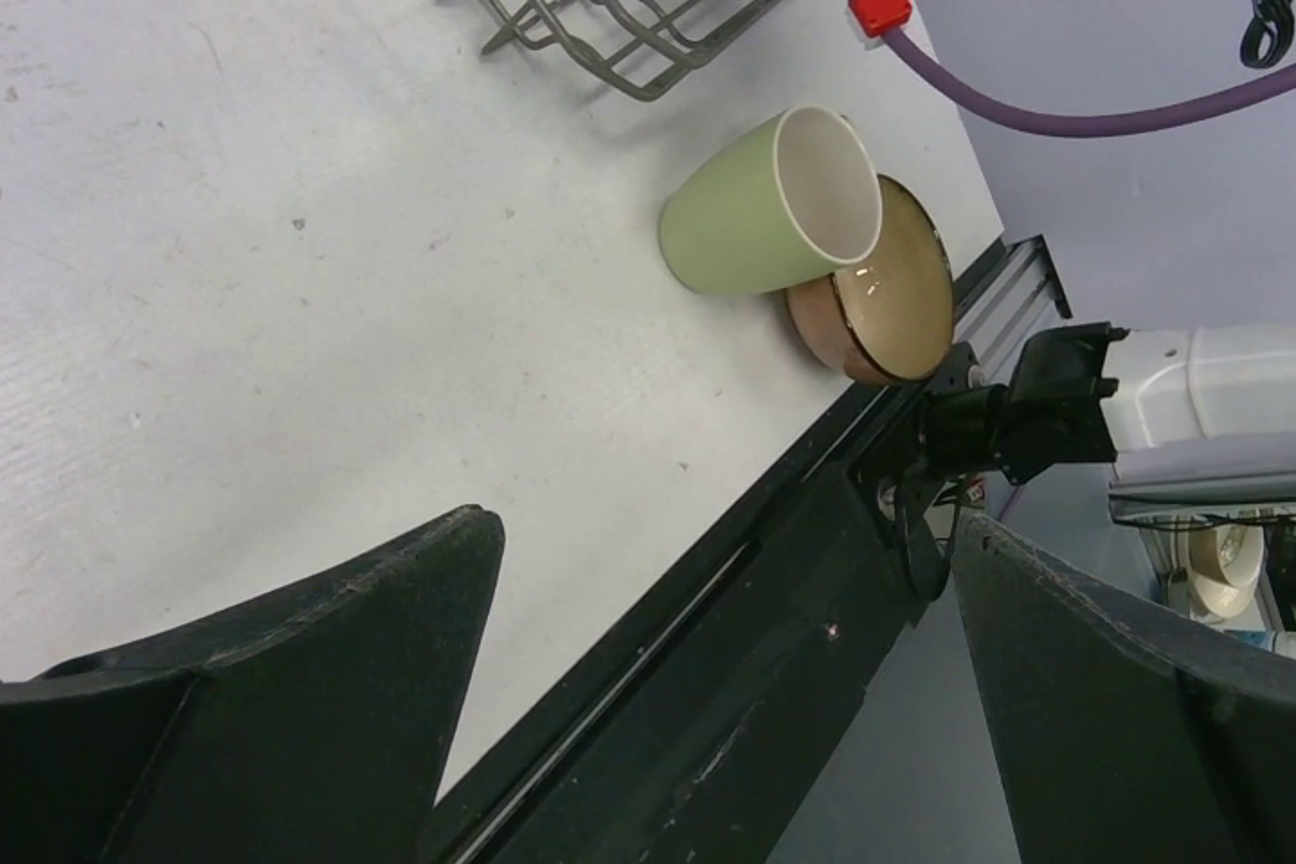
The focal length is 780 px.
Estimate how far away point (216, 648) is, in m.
0.079
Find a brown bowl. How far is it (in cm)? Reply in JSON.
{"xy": [873, 314], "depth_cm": 51.0}
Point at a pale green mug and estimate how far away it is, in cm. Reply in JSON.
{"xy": [773, 215], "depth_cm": 36.3}
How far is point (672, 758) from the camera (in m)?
0.396
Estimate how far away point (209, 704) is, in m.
0.071
